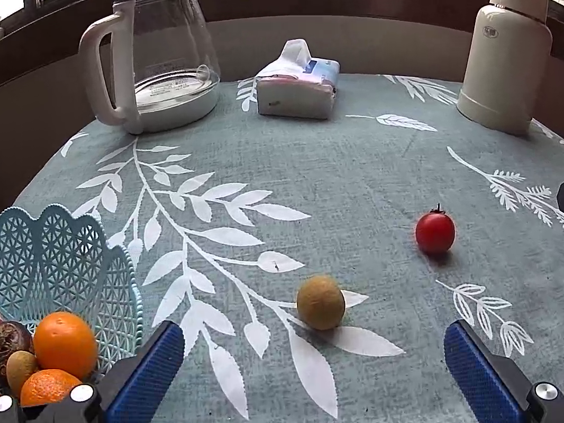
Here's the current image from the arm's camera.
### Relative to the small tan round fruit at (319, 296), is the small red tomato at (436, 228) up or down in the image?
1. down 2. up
2

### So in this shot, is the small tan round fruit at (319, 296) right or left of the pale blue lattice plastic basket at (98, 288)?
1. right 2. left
1

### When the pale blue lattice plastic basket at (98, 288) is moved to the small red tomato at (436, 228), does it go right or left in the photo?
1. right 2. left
1

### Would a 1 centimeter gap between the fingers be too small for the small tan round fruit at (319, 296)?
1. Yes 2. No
1

